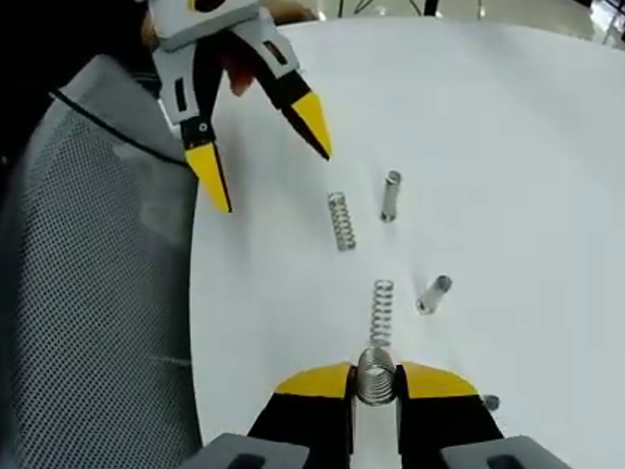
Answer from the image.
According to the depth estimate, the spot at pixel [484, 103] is 34.1 cm from the camera.
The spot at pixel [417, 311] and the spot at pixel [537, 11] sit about 341.6 cm from each other.
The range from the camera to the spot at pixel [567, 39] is 43.5 cm.
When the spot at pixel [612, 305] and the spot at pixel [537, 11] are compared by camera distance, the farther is the spot at pixel [537, 11].
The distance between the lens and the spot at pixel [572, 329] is 20.2 cm.
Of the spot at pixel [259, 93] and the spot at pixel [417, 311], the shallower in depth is the spot at pixel [417, 311].
